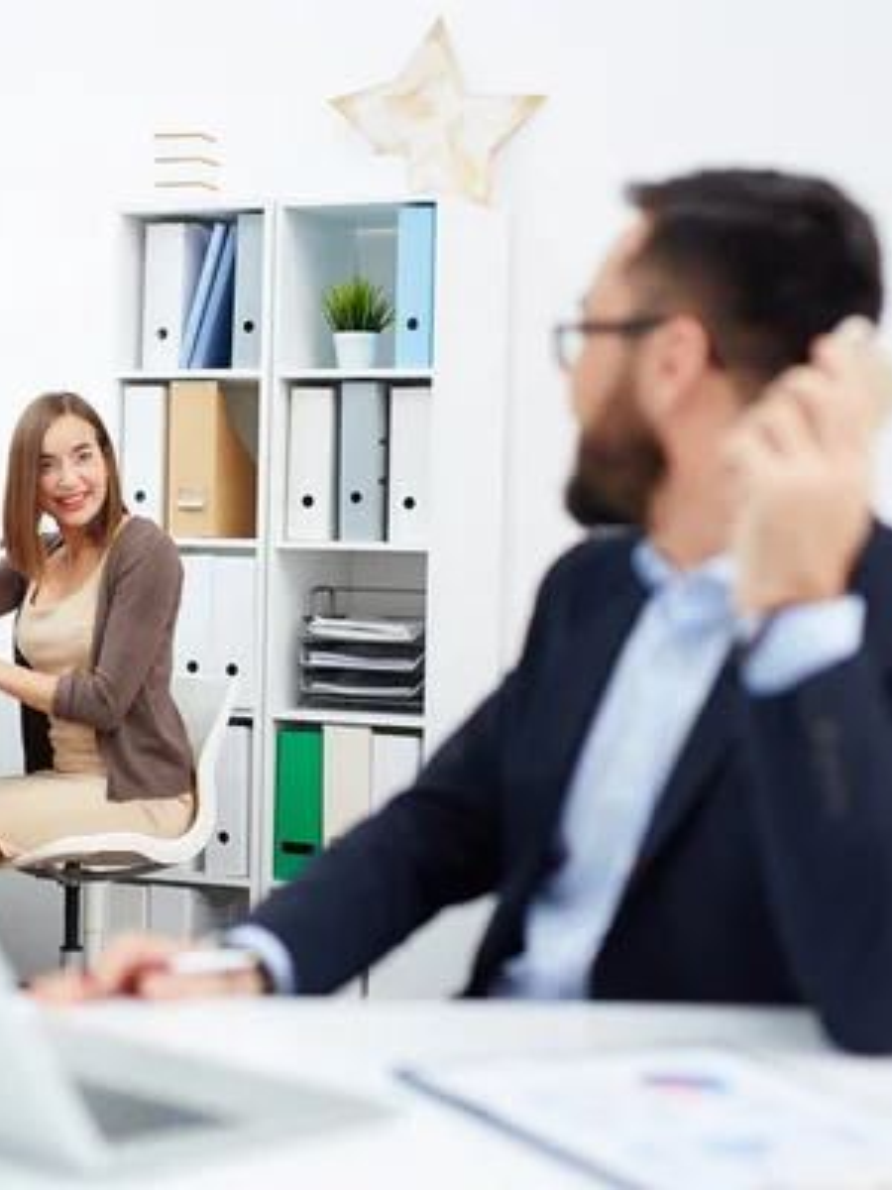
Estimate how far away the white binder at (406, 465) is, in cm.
455.5
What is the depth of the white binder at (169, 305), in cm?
475.0
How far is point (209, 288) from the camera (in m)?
4.72
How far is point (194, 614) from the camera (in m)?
4.70
